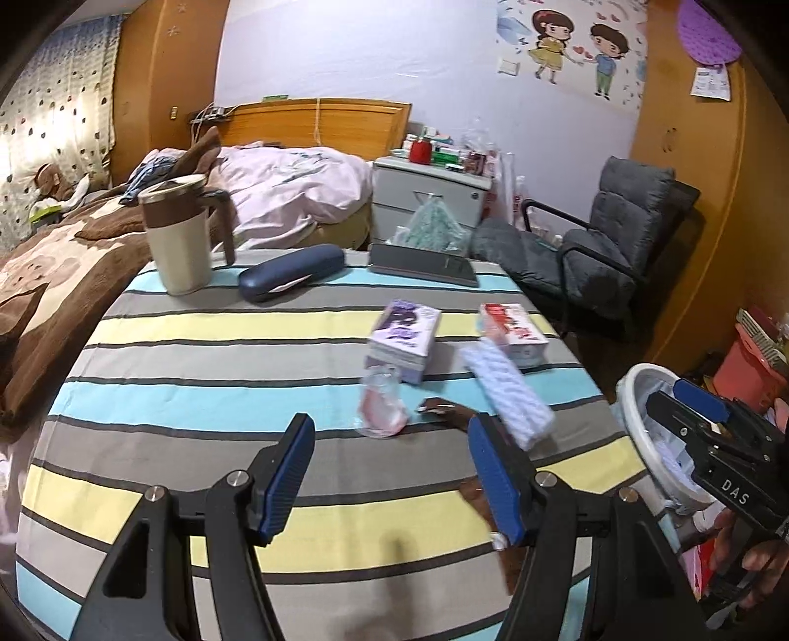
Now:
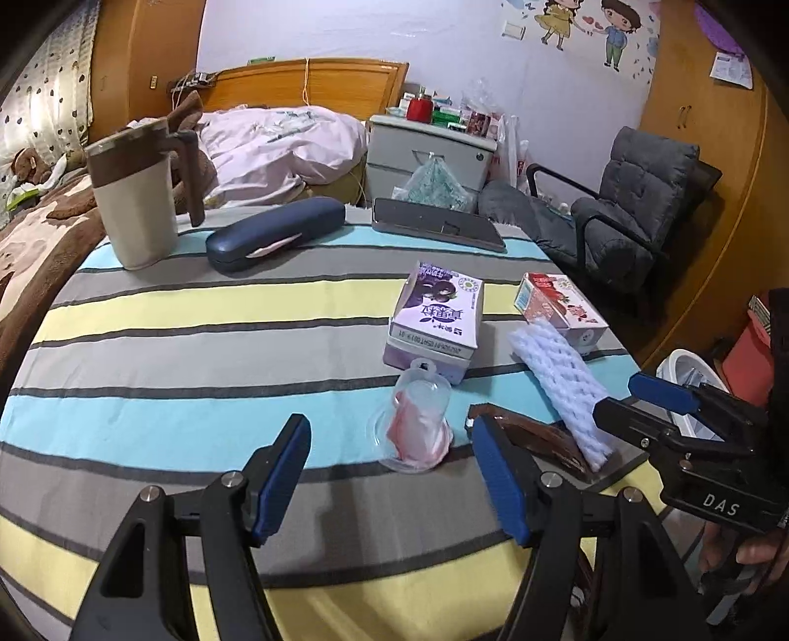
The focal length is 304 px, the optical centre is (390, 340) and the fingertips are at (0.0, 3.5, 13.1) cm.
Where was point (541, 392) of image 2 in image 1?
[483, 392]
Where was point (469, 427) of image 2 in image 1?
[419, 412]
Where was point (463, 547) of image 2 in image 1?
[410, 491]
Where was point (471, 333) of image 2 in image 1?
[422, 346]
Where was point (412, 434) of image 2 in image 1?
[377, 413]
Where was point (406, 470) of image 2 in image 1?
[373, 436]
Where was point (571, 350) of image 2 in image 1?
[506, 360]
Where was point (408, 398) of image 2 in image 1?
[374, 386]
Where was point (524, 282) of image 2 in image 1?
[481, 311]
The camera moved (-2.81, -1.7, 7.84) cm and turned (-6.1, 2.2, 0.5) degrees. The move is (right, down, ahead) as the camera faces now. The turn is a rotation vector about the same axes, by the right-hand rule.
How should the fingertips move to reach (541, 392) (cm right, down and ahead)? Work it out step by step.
Match in image 1: (483, 392)
Lens distortion: too large to triangulate
Estimated depth ≈ 19.0 cm
Right of the camera ≈ 10.5 cm
Down from the camera ≈ 3.6 cm
Offset = (right, down, depth) − fingertips = (10.5, 3.6, 19.0) − (0.0, 3.5, 13.1) = (10.5, 0.1, 5.9) cm
Between the fingers? no
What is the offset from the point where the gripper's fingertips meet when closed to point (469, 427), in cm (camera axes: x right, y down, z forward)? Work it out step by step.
Match in image 1: (419, 412)
Lens distortion: small
Without the rotation = (419, 412) rotated by (6.1, -2.2, -0.5) degrees = (407, 378)
Shift in x = 407 − 469 = -62 px
Pixels from centre = 407 − 390 = 17 px
Depth = (focal length × move right − pixels from centre × move ahead) / shift = (304 × (-2.81) − 17 × 7.84) / (-62) = (-854.24 − 133.28) / (-62) = -987.52 / (-62) = 15.9 cm
Right of the camera ≈ 4.4 cm
Down from the camera ≈ 4.8 cm
Offset = (right, down, depth) − fingertips = (4.4, 4.8, 15.9) − (0.0, 3.5, 13.1) = (4.4, 1.3, 2.8) cm
Between the fingers? no
